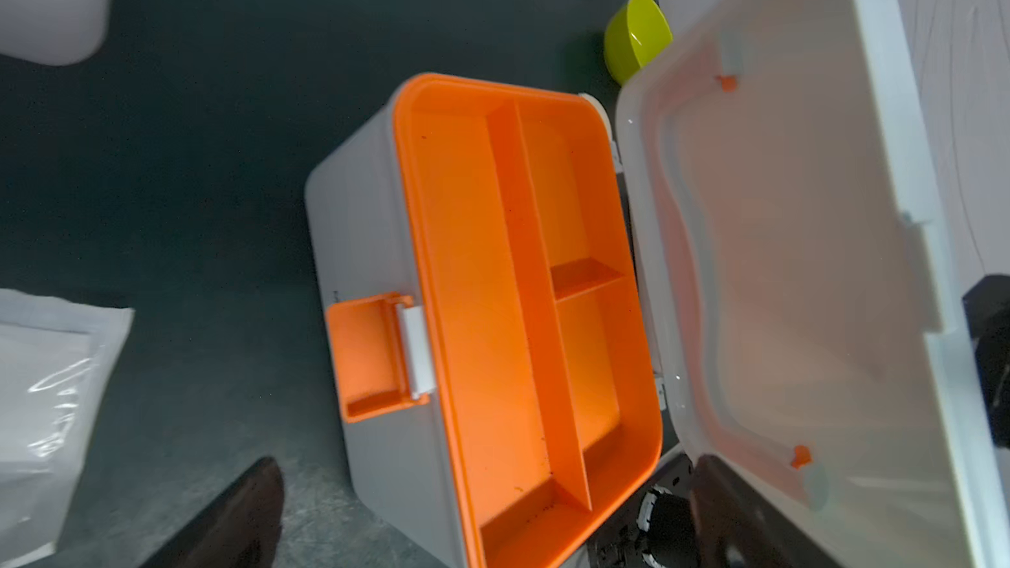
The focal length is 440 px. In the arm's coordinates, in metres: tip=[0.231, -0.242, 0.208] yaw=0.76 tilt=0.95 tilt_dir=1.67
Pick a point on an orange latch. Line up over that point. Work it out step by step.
Orange latch: pixel (370, 358)
Where the gripper would land: (256, 407)
Error right in the picture ≈ 0.014 m
Error up in the picture ≈ 0.025 m
Picture right, in the arm's axes = (cos(yaw), sin(yaw)) = (cos(0.76), sin(0.76)) = (0.725, 0.689)
Picture up, in the arm's axes = (-sin(yaw), cos(yaw)) = (-0.689, 0.725)
Move = error right × picture right + error up × picture up = 0.014 × (0.725, 0.689) + 0.025 × (-0.689, 0.725) = (-0.007, 0.028) m
New position = tip + move = (0.231, -0.242) + (-0.007, 0.028) = (0.224, -0.214) m
Length of the move = √((-0.007)² + 0.028²) = 0.029 m
Lined up to begin with (within 0.02 m)? 0.029 ≥ 0.02, so no
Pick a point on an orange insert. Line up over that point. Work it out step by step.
Orange insert: pixel (477, 270)
Where the gripper would land: (256, 407)
Error right in the picture ≈ 0.071 m
Error up in the picture ≈ 0.065 m
Picture right, in the arm's axes = (cos(yaw), sin(yaw)) = (cos(0.76), sin(0.76)) = (0.725, 0.689)
Picture up, in the arm's axes = (-sin(yaw), cos(yaw)) = (-0.689, 0.725)
Move = error right × picture right + error up × picture up = 0.071 × (0.725, 0.689) + 0.065 × (-0.689, 0.725) = (0.007, 0.096) m
New position = tip + move = (0.231, -0.242) + (0.007, 0.096) = (0.238, -0.146) m
Length of the move = √(0.007² + 0.096²) = 0.096 m
Lined up to begin with (within 0.02 m)? 0.096 ≥ 0.02, so no
